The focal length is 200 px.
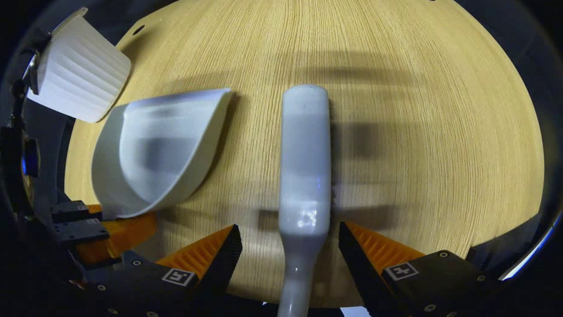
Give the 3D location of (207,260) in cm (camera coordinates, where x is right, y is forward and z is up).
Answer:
(-4.2, 9.2, -6.7)

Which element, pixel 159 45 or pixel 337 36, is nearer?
pixel 337 36

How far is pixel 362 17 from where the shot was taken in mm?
182

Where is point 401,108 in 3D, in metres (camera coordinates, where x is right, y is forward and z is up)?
(0.117, 0.157, 0.053)

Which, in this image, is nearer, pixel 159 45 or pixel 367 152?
pixel 367 152

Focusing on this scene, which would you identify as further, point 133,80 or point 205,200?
point 133,80

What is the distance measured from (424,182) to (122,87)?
48.9 centimetres

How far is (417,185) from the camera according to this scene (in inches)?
5.67

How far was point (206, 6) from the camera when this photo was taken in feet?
0.84

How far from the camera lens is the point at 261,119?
0.18 meters

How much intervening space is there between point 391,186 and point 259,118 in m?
0.14

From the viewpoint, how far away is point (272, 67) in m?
0.19

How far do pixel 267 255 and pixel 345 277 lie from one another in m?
0.08

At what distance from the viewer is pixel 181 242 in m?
0.18

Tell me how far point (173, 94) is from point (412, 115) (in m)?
0.27

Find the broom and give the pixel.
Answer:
[305, 163]

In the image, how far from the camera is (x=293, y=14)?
0.20 m

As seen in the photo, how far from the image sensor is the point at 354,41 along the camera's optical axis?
179mm
